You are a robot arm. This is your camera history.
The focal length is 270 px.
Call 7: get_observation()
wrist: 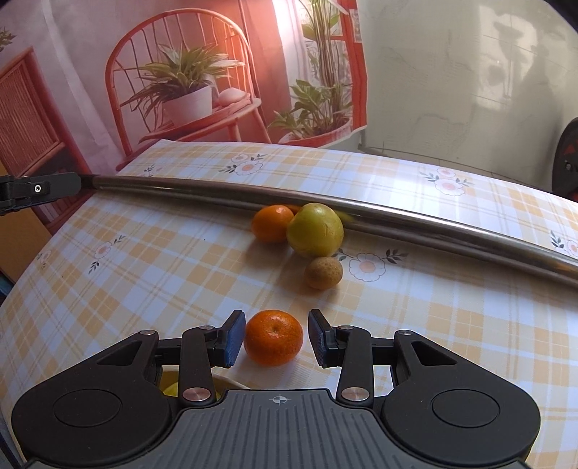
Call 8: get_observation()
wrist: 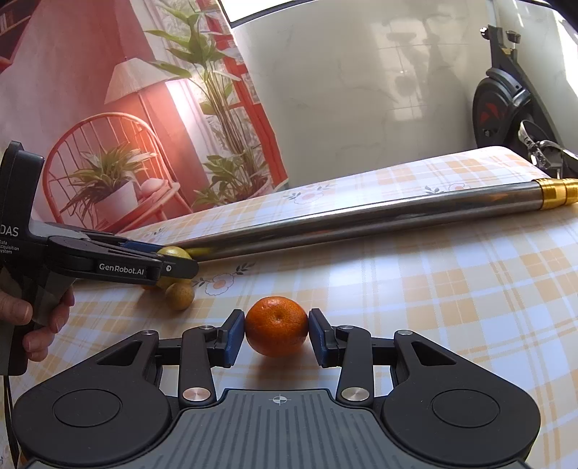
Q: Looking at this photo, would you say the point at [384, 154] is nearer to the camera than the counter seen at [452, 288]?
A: no
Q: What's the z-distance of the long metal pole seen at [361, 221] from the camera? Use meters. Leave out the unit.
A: 0.222
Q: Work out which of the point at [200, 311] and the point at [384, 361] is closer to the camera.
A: point at [384, 361]
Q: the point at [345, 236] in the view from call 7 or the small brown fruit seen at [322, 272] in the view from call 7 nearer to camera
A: small brown fruit seen at [322, 272] in the view from call 7
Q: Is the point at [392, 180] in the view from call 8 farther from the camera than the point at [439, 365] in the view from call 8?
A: yes
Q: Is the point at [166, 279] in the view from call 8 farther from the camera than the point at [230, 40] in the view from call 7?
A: no
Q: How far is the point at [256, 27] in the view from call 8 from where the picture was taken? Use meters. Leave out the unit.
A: 0.907
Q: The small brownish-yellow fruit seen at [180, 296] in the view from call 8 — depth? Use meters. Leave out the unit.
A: 0.234
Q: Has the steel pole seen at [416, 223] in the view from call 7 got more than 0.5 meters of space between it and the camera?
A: no
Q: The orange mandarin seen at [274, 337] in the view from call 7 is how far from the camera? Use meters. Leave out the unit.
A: 0.163
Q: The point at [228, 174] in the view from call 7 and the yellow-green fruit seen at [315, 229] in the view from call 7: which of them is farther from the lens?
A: point at [228, 174] in the view from call 7
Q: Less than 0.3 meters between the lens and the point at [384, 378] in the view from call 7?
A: yes
